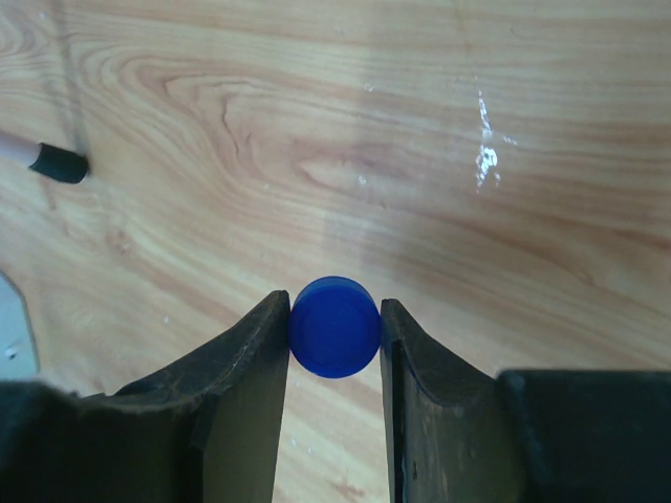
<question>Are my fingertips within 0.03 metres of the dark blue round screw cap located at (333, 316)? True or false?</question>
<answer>True.</answer>
